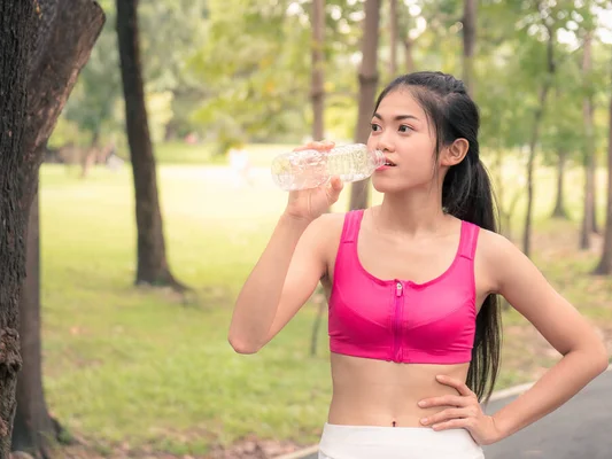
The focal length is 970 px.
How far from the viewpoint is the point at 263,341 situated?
2623 millimetres

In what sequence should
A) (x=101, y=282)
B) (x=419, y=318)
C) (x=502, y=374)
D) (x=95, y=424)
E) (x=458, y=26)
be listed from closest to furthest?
(x=419, y=318) < (x=95, y=424) < (x=502, y=374) < (x=101, y=282) < (x=458, y=26)

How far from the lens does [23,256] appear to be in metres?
3.31

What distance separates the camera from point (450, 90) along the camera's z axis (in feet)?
9.14

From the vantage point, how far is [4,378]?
3112mm

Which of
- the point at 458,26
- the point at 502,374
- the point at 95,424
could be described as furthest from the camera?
the point at 458,26

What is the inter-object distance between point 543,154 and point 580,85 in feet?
6.01

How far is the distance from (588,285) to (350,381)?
16.0 metres

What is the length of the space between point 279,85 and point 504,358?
8337 millimetres

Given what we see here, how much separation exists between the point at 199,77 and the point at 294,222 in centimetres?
1732

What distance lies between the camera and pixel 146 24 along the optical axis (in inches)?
1503

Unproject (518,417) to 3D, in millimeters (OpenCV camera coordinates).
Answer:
(618, 546, 2826)

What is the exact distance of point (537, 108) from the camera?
14737mm

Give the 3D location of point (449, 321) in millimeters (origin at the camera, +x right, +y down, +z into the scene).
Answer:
(391, 252, 2650)

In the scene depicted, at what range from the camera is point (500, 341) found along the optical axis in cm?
310

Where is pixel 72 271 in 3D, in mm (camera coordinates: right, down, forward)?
(-4507, 810, 18768)

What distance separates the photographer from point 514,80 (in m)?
14.6

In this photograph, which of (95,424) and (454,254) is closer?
(454,254)

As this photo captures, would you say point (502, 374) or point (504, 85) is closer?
point (502, 374)

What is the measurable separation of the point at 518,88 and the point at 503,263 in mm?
12235

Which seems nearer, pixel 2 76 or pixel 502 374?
pixel 2 76

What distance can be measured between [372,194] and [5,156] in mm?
29052

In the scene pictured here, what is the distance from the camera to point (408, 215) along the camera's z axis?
2.83 meters
